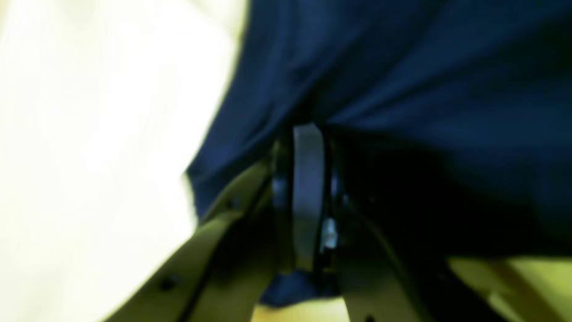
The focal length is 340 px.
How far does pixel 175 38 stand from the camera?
138mm

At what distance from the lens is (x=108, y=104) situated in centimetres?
15.0

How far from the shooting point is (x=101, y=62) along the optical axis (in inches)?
5.98

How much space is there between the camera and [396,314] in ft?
0.209

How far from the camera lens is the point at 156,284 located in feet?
0.208

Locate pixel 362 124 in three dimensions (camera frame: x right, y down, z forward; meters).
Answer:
(0.026, -0.012, 0.110)

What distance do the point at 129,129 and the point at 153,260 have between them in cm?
5.6

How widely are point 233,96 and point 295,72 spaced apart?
26mm

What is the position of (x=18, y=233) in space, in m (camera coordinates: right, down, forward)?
(-0.134, 0.037, 0.172)

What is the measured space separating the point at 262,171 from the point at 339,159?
0.023 meters

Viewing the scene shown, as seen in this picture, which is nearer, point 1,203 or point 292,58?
point 292,58

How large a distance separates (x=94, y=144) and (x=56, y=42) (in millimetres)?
52

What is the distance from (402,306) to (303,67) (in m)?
0.080

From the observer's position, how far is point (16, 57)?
0.172m

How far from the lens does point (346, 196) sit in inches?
3.47

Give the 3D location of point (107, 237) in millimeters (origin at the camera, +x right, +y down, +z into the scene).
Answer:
(-78, 34, 148)

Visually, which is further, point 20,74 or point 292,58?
point 20,74

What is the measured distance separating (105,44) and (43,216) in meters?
0.087

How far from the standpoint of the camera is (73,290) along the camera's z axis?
0.512ft

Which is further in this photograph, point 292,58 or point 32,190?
point 32,190

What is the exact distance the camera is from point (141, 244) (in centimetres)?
14.1
